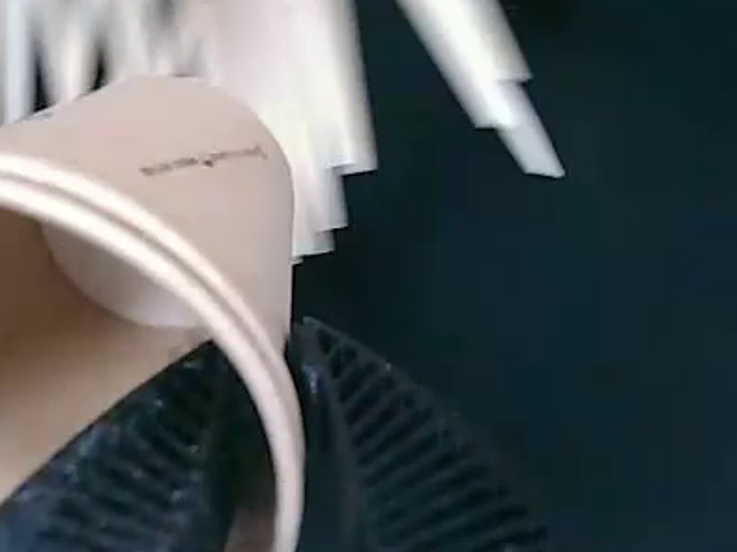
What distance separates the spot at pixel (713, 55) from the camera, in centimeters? 30.8 centimetres.
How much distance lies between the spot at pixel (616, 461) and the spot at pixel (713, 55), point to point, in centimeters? 15.2 centimetres.
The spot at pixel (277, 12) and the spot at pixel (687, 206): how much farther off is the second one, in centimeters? 5.5 centimetres.
